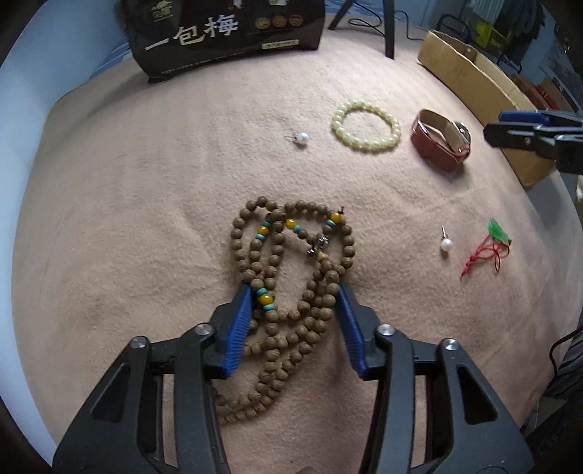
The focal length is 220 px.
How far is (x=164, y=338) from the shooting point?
0.104m

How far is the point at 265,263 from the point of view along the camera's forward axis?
0.123 meters

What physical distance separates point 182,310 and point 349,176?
13.5cm

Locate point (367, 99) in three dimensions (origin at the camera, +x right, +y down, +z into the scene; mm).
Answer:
(72, -127, 182)

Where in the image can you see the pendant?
(497, 233)

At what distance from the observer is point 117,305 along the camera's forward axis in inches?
4.24

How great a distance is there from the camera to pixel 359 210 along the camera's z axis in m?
0.137

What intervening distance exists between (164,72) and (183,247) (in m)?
0.239

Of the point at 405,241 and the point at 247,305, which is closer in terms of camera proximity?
the point at 247,305

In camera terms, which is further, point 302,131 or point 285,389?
point 302,131

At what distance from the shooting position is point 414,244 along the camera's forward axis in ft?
0.424

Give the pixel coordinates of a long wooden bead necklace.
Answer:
[291, 276]

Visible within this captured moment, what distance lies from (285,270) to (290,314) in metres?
0.024

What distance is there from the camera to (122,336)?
0.101 metres

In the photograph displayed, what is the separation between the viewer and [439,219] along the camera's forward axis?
0.447 ft

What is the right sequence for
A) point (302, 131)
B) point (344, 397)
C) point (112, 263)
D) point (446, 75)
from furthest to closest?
point (446, 75) → point (302, 131) → point (112, 263) → point (344, 397)

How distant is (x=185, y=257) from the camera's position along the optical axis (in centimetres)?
12.2

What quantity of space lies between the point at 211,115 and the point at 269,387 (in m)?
0.204

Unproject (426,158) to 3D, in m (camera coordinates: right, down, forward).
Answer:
(0.111, -0.060, 0.156)
